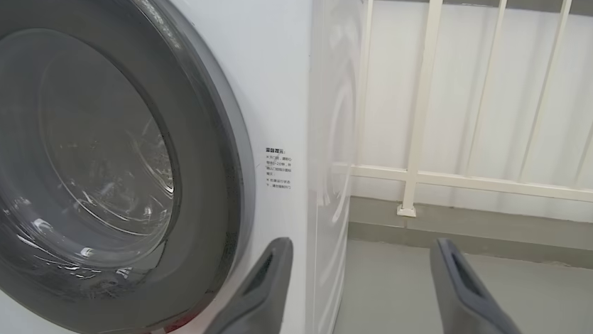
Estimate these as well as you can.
> From the camera's point of view, is the white washing machine at column 265, row 77 or the white railing at column 422, row 77 farther away?
a) the white railing b) the white washing machine
a
> how far is it the spot at column 496, row 228 to the spot at column 529, row 97
a) 71 centimeters b) 29 centimeters c) 19 centimeters d) 46 centimeters
d
> How far back from the lens is the spot at column 529, row 97?
a) 25 centimeters b) 106 centimeters c) 51 centimeters
b
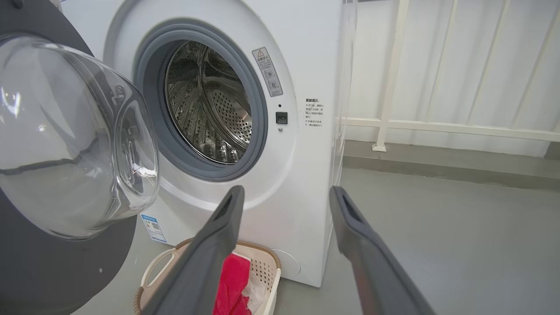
> From the camera's point of view, is the basket at column 266, row 271 or the white railing at column 437, row 127 farther away?
a) the basket b) the white railing
b
> how far is it the basket at column 266, row 271 to the white railing at column 437, row 127
a) 178 centimeters b) 103 centimeters
b
> How far back from the lens is the spot at column 439, row 278?
a) 181 centimeters b) 56 centimeters c) 325 centimeters d) 100 centimeters
b
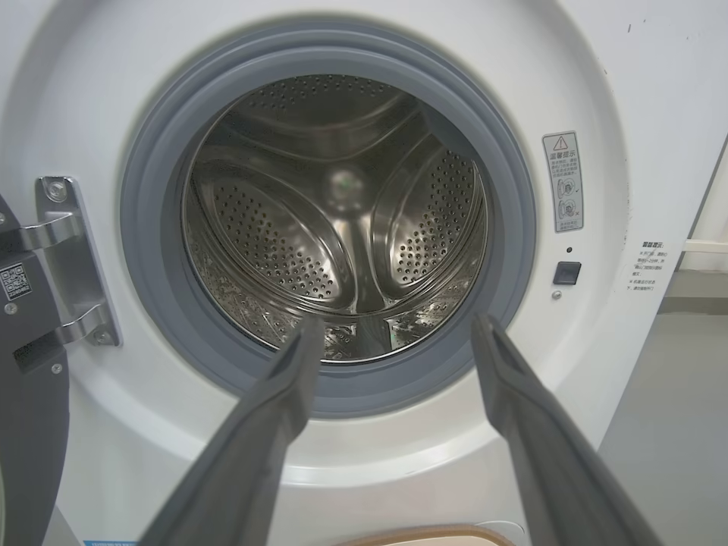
> From the camera's point of view, is the drum at column 337, row 221 or the spot at column 159, row 78 farther away?
a) the drum at column 337, row 221 b) the spot at column 159, row 78
a
> how far is it the spot at column 589, row 227 to the drum at column 337, row 221
a) 11 centimeters b) 5 centimeters c) 43 centimeters d) 22 centimeters
c
> How far back from the lens is the spot at column 341, row 385?
a) 148 centimeters b) 287 centimeters c) 76 centimeters d) 39 centimeters
d
